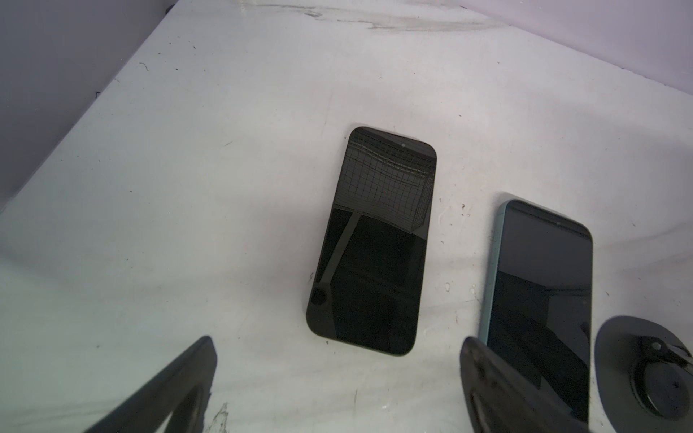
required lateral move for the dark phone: right
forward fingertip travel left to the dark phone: 8.5 cm
